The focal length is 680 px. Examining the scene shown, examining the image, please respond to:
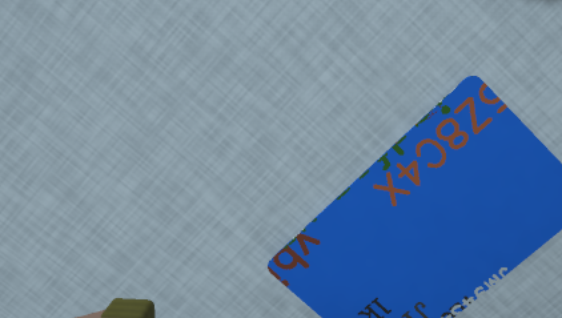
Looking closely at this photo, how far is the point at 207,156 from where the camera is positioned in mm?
202

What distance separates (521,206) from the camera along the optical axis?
0.195m

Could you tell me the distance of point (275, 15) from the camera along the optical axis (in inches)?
7.35

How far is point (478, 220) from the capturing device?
0.648 feet

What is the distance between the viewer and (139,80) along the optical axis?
19.7 centimetres

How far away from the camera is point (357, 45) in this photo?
18.7cm

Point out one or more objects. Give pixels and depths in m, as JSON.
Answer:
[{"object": "card", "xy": [430, 225], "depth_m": 0.200}]

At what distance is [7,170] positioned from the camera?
0.211 metres

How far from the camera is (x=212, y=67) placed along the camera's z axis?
0.193 m
